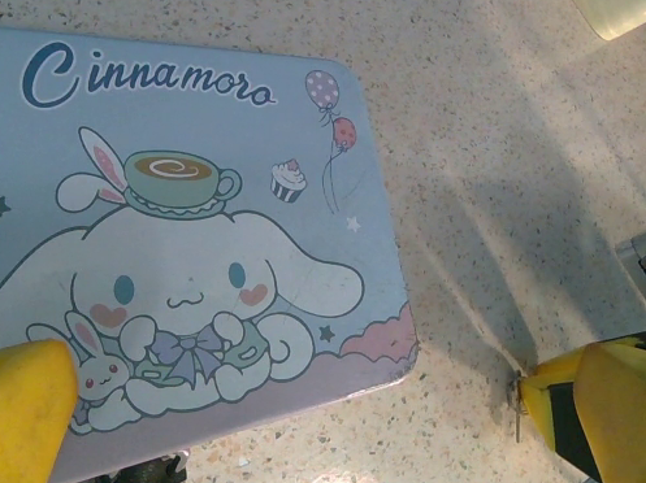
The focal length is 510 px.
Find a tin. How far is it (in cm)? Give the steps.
Pixel: (161, 134)
Edge pixels: (159, 44), (159, 455)
Span in pixels = 455 - 44 = 411 px
Physical span ~ 12.7 cm
Depth = focal length * physical span / span in pixels = 510 * 12.7 / 411 = 15.8 cm
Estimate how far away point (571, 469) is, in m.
0.306
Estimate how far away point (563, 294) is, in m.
0.351
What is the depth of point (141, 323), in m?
0.144
